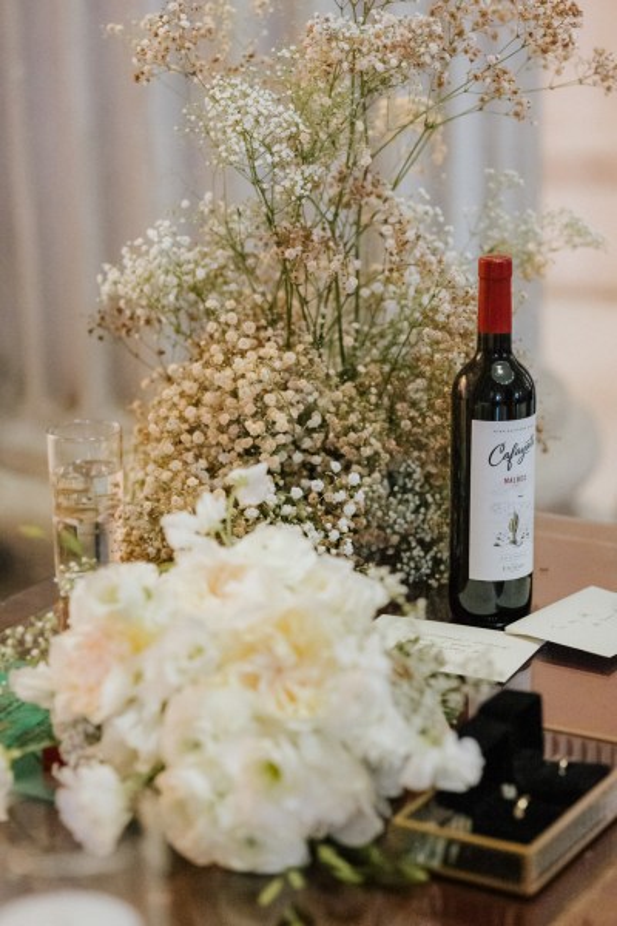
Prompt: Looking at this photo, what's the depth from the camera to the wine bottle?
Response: about 1.85 m

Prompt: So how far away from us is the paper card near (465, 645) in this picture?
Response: about 1.84 m

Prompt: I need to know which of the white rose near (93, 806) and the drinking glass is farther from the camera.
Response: the drinking glass

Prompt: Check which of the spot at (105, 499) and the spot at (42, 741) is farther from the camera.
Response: the spot at (105, 499)

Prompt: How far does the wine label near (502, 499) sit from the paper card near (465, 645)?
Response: about 0.12 m

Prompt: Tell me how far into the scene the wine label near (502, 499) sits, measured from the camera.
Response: about 1.86 m

